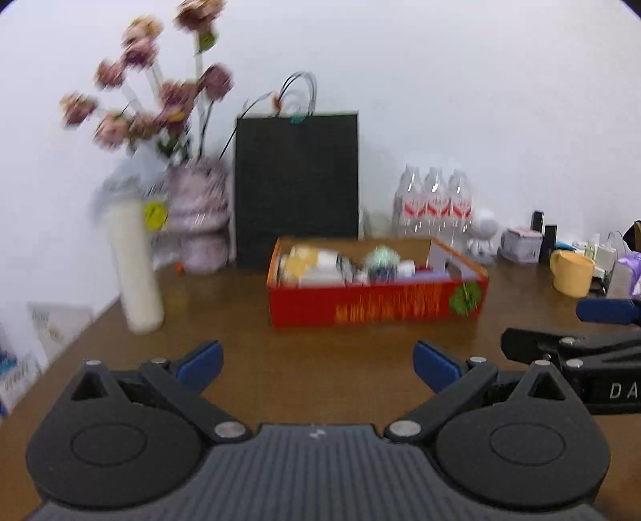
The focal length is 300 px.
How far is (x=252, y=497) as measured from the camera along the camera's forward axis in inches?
1.54

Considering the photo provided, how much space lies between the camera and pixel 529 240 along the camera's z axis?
66.1 centimetres

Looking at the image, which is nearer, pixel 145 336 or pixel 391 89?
pixel 145 336

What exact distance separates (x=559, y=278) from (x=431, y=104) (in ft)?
1.659

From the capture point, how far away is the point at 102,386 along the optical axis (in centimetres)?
6.8

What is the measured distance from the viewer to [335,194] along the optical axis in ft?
1.906

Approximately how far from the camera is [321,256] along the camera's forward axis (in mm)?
564

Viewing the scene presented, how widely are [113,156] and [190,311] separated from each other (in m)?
0.520

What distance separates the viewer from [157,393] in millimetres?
71

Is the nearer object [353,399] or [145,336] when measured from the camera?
[353,399]

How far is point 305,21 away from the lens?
53.1 centimetres

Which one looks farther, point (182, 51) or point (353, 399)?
point (182, 51)

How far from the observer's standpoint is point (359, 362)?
343mm

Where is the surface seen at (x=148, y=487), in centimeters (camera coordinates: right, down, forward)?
(-3.0, 3.9, 3.6)

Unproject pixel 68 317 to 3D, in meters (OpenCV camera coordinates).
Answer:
(-0.892, 0.172, 0.777)

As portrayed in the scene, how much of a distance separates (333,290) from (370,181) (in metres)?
0.393

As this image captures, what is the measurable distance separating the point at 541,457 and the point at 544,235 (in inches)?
33.88

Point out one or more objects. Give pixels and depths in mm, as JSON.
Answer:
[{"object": "black paper bag", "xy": [297, 180], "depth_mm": 575}, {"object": "white thermos", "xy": [134, 269], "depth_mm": 367}]
